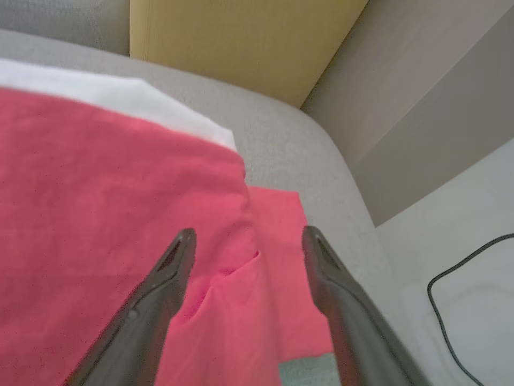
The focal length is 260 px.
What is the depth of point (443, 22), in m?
0.286
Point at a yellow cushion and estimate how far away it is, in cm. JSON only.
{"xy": [257, 43], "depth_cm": 37.2}
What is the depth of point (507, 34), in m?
0.259
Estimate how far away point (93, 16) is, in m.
0.391
